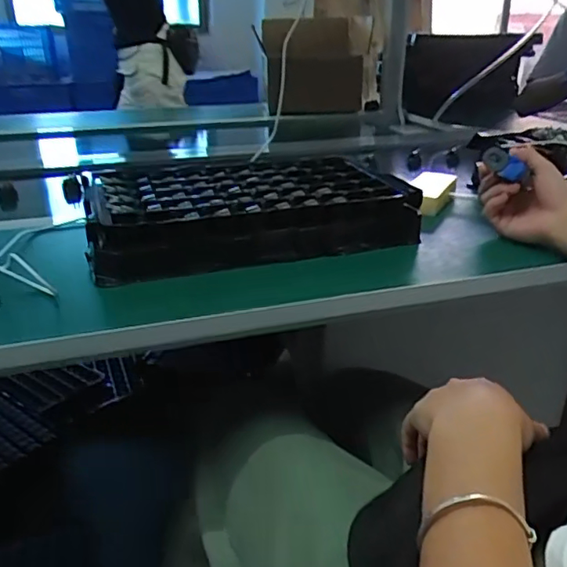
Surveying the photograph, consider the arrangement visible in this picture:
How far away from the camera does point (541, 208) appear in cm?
63.9

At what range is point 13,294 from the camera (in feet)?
1.729

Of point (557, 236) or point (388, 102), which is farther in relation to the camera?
point (388, 102)

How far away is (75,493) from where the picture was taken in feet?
4.328

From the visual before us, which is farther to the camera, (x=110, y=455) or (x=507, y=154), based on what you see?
(x=110, y=455)

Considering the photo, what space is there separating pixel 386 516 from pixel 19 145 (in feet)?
3.849

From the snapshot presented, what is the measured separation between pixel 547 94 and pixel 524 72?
0.295 metres

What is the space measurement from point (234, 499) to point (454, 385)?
237mm

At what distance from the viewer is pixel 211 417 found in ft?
4.805

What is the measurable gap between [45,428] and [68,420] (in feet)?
0.183

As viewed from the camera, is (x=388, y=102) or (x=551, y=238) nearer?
(x=551, y=238)

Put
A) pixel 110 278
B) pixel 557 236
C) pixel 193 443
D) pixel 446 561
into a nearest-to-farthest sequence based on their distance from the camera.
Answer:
pixel 446 561
pixel 110 278
pixel 557 236
pixel 193 443

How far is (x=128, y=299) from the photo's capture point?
1.776 feet

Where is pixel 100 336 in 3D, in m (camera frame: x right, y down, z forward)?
(-0.153, 0.044, 0.476)

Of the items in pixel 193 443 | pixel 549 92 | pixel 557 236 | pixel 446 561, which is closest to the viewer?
pixel 446 561

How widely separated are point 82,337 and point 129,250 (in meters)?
0.114

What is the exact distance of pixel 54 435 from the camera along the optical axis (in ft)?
4.375

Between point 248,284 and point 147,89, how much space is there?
5.595 ft

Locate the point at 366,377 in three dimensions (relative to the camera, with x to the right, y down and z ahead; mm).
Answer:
(110, 126, 758)

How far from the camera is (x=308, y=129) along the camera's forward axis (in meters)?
1.572

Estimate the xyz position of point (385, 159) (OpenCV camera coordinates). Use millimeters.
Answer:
(196, -239, 1094)

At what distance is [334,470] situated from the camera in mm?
497

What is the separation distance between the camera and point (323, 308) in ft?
1.740
